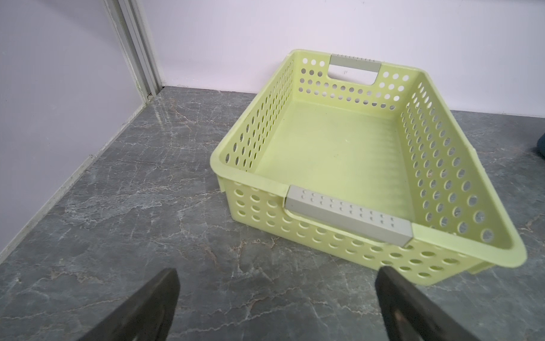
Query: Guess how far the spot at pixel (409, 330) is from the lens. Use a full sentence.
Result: The camera is separated from the spot at pixel (409, 330) by 0.078 meters.
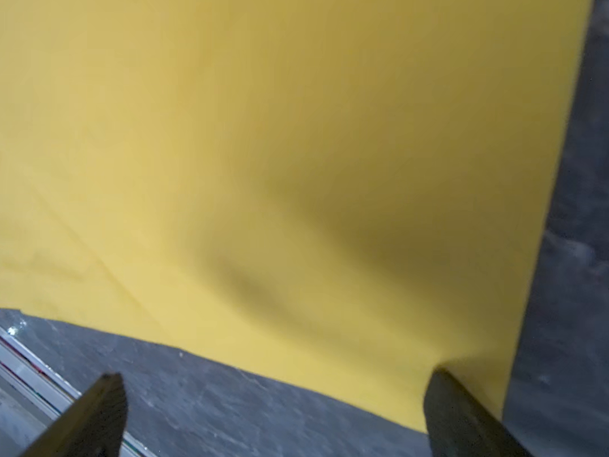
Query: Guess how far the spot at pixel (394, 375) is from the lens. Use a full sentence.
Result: The camera is separated from the spot at pixel (394, 375) by 0.106 meters.
